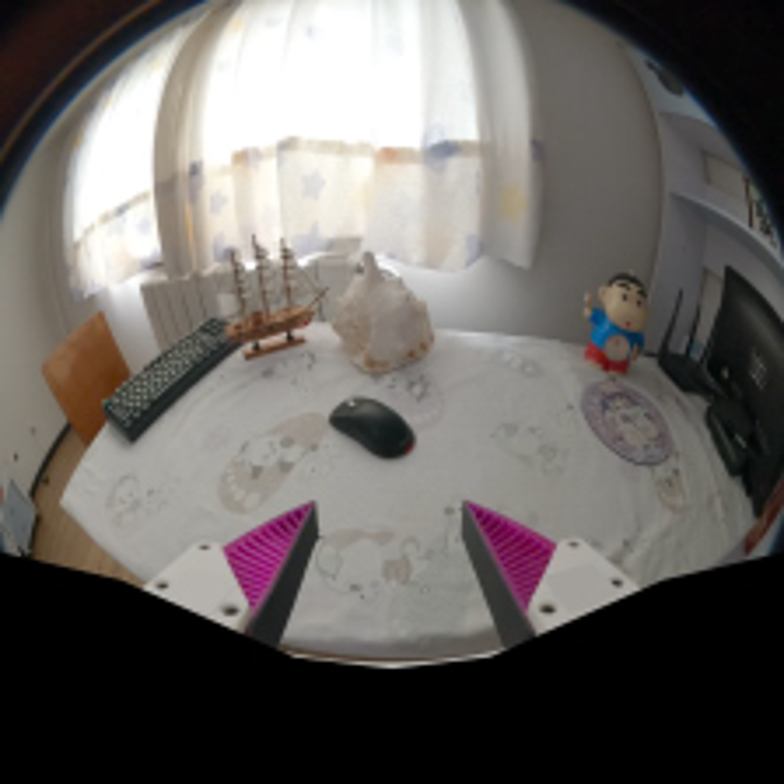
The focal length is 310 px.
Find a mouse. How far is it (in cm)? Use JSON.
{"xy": [372, 428], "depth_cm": 40.1}
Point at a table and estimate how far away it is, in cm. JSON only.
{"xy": [211, 491], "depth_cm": 32.7}
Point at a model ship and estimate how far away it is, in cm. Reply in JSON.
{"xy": [271, 302], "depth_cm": 54.3}
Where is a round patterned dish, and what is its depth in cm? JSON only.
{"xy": [631, 425], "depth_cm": 42.9}
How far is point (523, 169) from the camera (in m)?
0.53
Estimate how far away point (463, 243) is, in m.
0.63
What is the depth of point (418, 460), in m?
0.39
